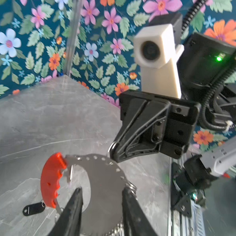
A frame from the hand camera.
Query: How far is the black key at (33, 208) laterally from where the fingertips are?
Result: Left: 16.7 cm.
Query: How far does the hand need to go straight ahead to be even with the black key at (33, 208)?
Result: 13.8 cm.
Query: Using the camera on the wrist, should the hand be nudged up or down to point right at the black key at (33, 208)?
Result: Down.
